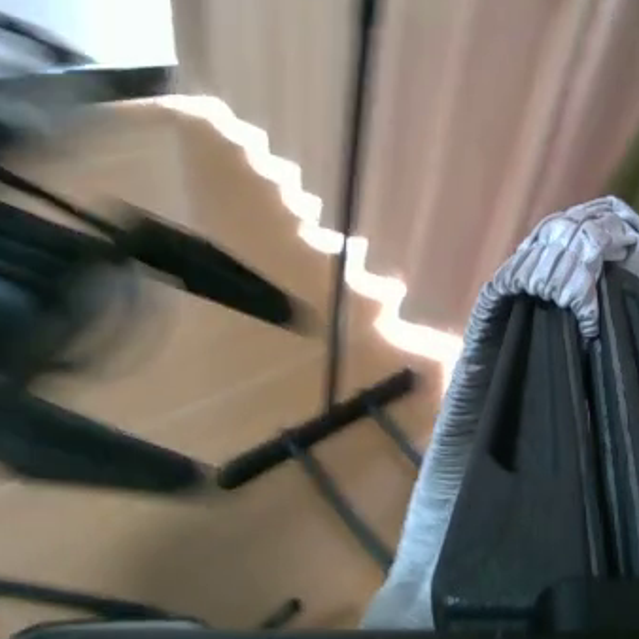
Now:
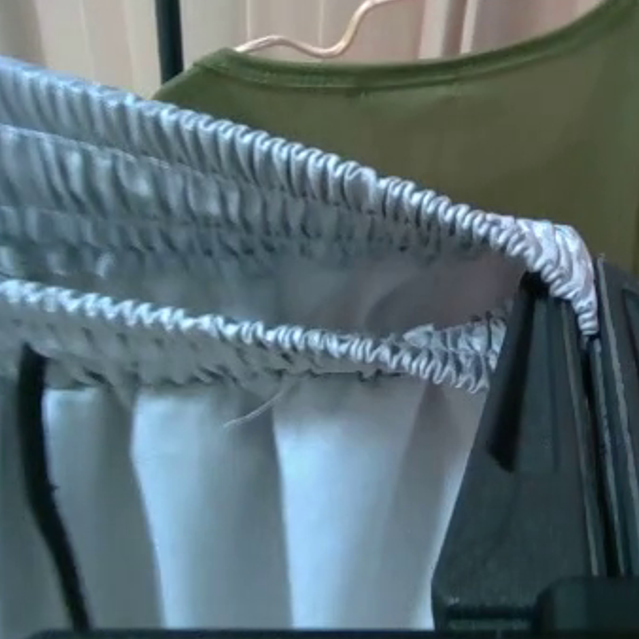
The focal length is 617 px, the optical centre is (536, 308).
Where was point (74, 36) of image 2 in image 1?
out of view
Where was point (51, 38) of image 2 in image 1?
out of view
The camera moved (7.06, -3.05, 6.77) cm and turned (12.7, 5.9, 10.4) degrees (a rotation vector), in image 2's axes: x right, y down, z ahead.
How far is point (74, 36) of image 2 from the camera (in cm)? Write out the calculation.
In image 1: out of view, so can't triangulate
Depth: about 75.4 cm
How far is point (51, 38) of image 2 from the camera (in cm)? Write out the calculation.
In image 1: out of view, so can't triangulate
Depth: about 77.4 cm
